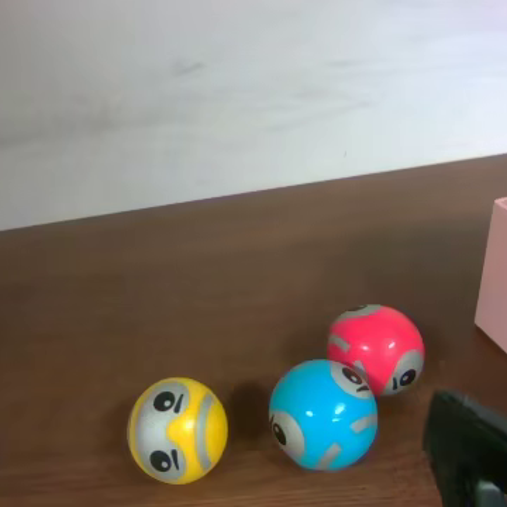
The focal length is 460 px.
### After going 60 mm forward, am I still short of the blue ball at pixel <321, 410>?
Yes

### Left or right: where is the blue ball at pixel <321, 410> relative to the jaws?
right

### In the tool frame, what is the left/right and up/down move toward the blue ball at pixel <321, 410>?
56 mm to the right / 102 mm down

